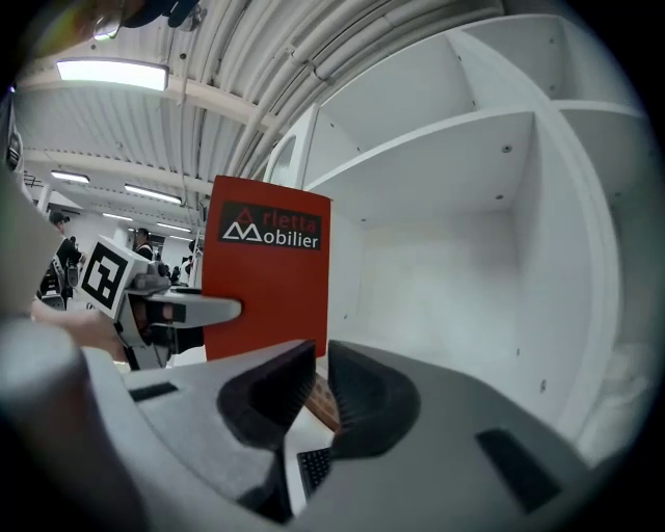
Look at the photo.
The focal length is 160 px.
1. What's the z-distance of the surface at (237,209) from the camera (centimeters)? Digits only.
17.4
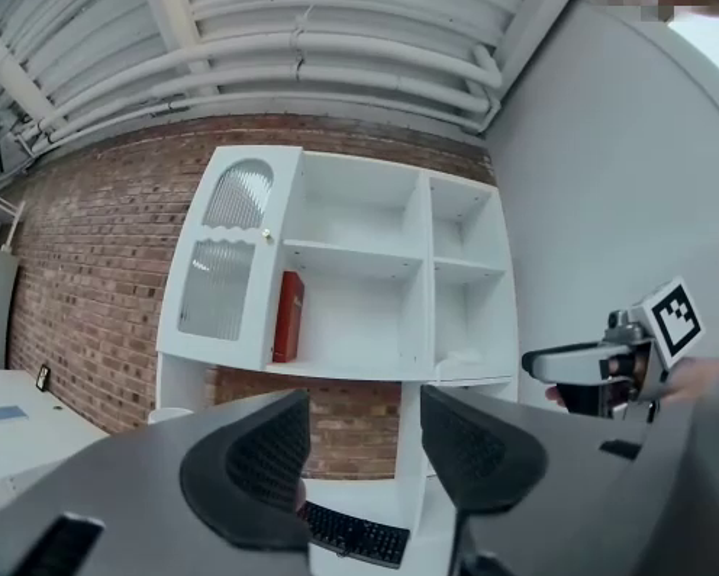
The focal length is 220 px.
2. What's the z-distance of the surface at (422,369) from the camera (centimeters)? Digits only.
52.5
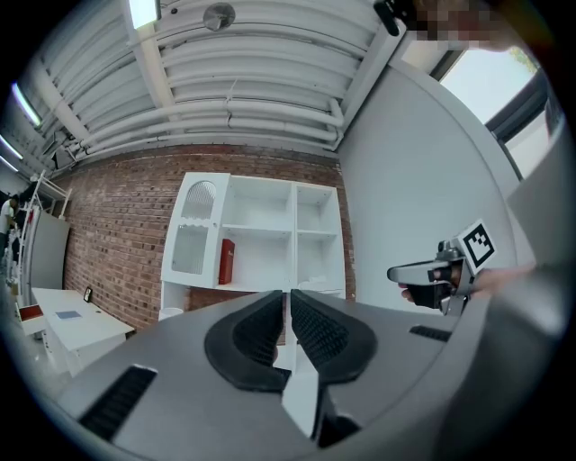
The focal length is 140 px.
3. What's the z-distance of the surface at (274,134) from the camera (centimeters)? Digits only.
113.9
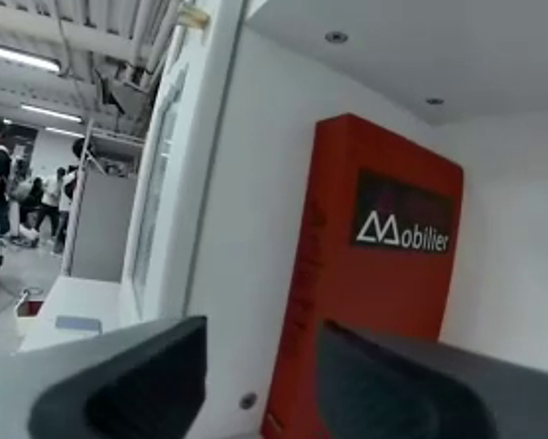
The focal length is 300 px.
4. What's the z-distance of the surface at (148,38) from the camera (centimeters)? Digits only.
190.9
